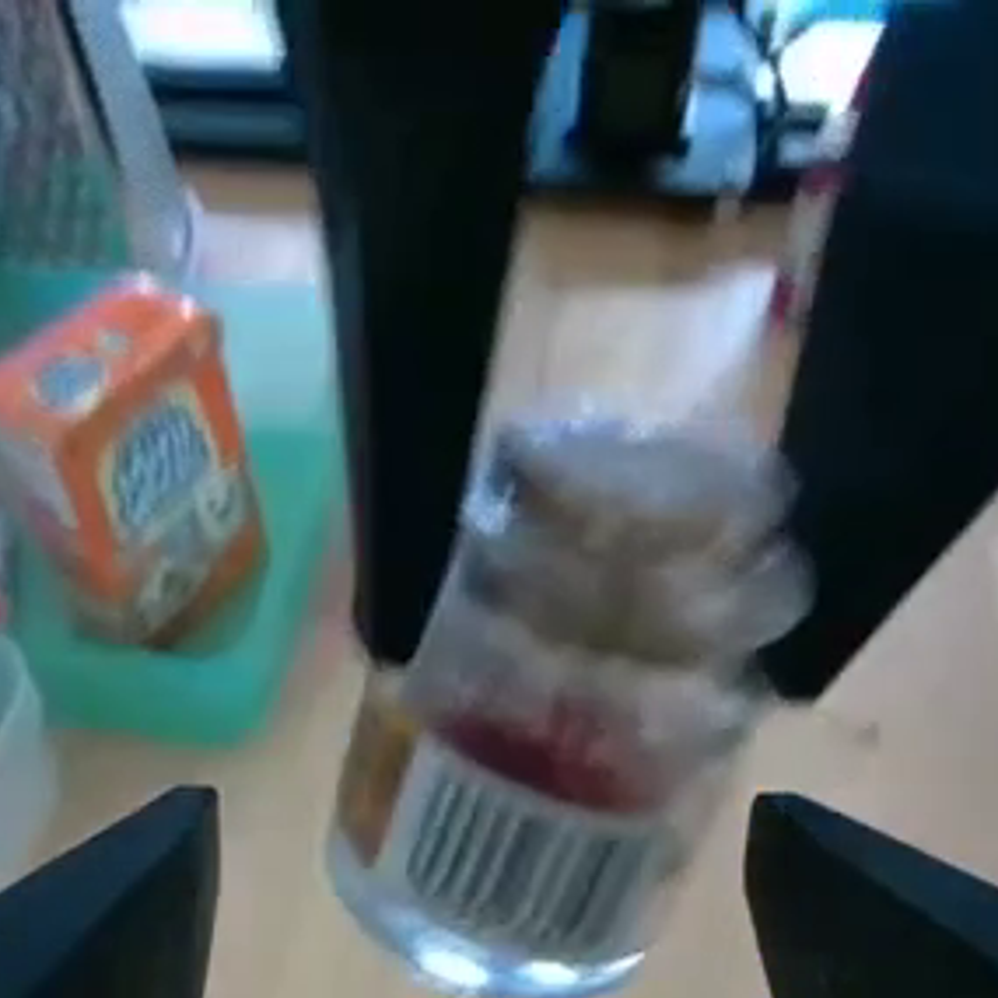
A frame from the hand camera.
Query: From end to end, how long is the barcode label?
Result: That's around 2.8 centimeters.
